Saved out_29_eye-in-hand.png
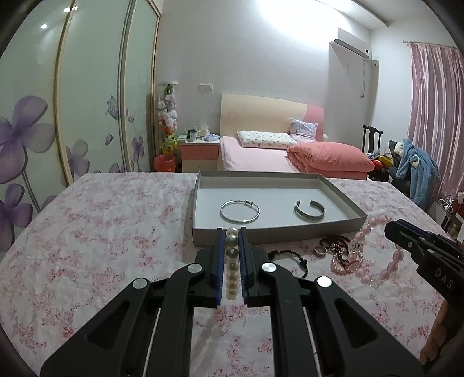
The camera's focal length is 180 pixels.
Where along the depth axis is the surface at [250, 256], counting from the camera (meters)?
The camera is 0.090 m from the surface at [250, 256].
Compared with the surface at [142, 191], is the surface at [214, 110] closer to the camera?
no
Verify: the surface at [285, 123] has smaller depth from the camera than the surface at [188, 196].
no
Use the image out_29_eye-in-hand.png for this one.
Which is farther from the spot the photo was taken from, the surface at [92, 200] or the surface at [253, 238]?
The surface at [92, 200] sits farther back.
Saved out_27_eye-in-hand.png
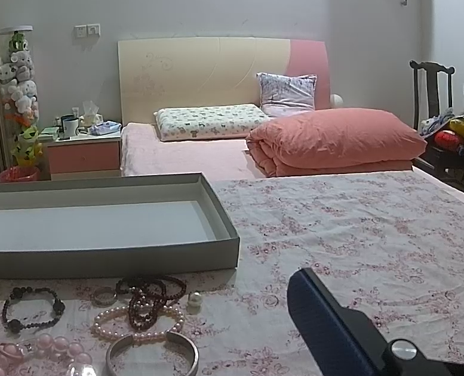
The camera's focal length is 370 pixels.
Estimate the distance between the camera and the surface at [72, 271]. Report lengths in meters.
0.326 m.
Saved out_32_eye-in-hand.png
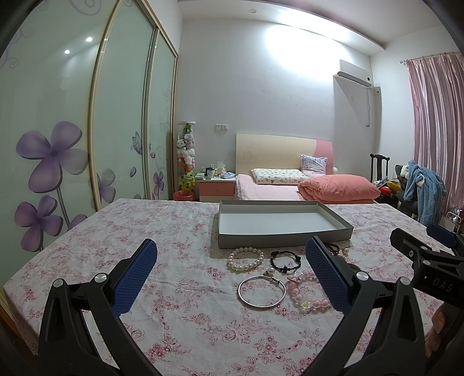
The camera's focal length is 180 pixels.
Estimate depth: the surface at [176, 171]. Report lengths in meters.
Maybe 2.476 m.
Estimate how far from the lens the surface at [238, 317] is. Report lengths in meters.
About 0.188 m from the camera.
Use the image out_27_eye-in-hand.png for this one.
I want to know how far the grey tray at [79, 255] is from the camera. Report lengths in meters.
About 0.321 m.
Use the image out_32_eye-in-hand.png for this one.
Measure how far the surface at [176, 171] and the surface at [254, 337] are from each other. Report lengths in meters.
About 2.492 m apart.
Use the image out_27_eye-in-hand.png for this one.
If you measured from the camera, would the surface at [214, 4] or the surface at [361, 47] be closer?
That would be the surface at [214, 4].
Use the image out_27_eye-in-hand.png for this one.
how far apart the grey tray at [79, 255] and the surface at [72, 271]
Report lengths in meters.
Close to 0.021 m.
